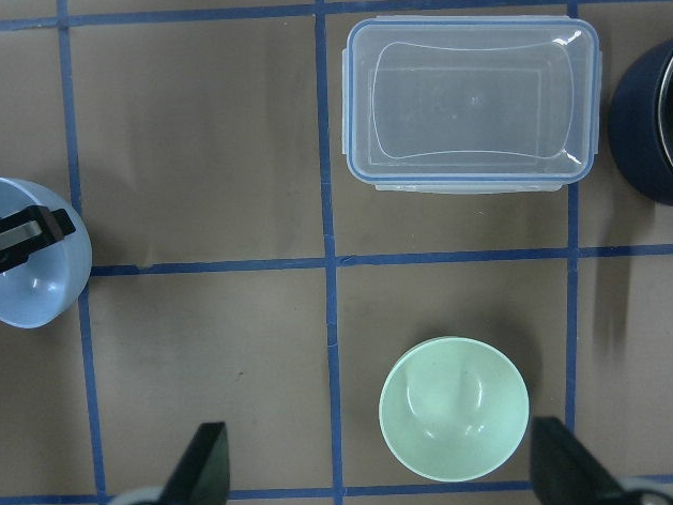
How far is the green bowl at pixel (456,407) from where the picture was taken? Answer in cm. Roughly 50cm from the viewpoint.
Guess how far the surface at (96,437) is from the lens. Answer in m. I'd estimate 0.51m.
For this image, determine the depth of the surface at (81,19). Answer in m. Close to 0.47m.
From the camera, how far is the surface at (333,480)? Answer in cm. Roughly 51cm.
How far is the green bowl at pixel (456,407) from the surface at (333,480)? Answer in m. Approximately 0.15m.
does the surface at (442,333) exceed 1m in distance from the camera Nope.
